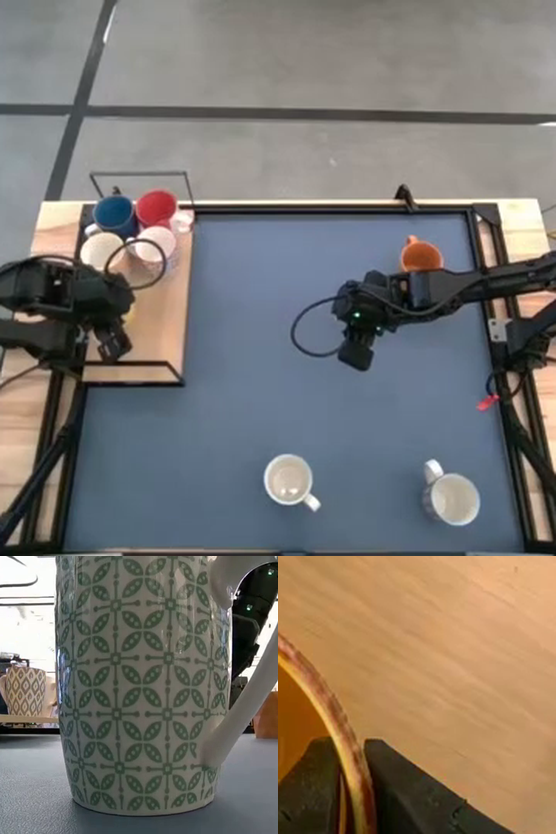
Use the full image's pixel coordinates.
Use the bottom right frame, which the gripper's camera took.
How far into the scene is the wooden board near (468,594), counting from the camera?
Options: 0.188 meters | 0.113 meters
0.188 meters
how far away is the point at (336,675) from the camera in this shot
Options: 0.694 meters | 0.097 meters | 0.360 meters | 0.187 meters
0.187 meters
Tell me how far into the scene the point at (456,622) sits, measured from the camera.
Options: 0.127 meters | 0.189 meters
0.189 meters
